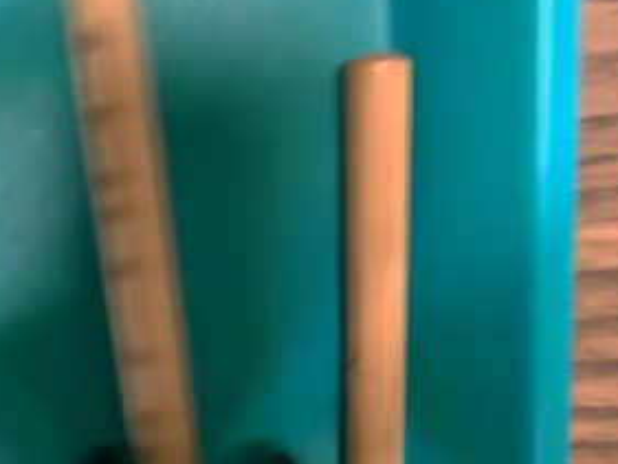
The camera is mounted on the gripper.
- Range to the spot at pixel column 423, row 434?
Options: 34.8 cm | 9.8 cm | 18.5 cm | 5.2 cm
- 9.8 cm
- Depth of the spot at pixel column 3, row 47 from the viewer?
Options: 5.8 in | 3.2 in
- 3.2 in
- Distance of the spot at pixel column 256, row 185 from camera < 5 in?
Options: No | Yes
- Yes
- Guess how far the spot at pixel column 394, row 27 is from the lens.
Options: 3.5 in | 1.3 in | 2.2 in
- 3.5 in
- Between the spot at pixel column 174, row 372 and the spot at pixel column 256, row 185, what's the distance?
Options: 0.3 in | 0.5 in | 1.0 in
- 1.0 in
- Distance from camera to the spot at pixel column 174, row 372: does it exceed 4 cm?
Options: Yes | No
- Yes
